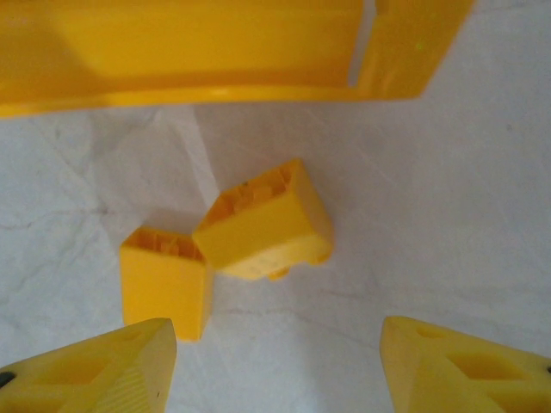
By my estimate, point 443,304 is 129mm from the camera.
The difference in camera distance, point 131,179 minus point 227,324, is -23mm.
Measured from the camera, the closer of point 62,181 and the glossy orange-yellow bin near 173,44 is the glossy orange-yellow bin near 173,44.
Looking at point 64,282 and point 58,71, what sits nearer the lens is point 58,71.
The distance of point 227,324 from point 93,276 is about 61mm.
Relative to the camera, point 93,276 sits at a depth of 144mm.
